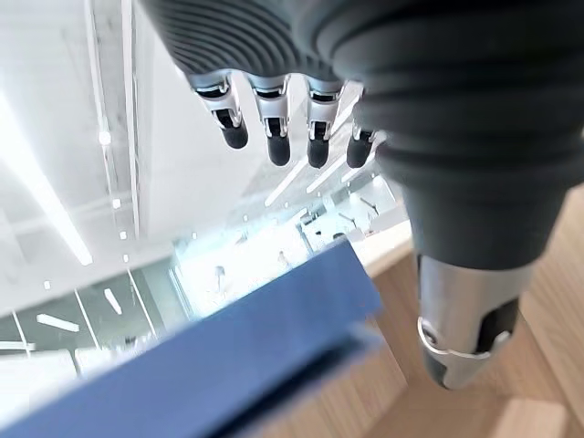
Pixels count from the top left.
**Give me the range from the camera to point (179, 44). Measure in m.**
0.076 m

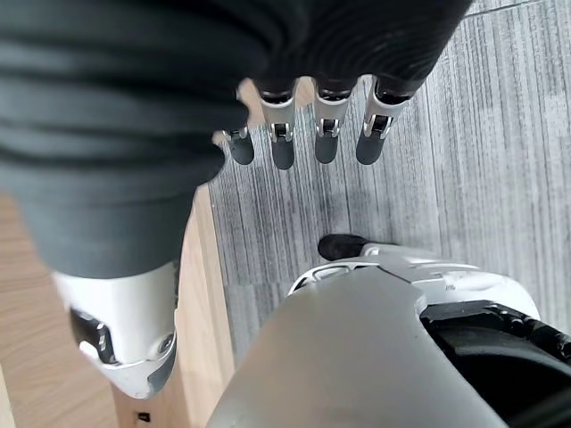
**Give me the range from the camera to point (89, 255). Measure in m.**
0.061 m

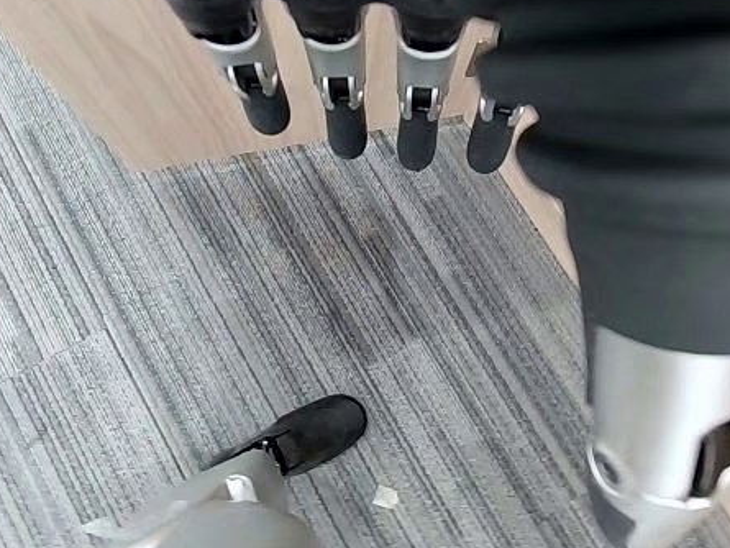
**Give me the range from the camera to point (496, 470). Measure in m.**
0.535 m

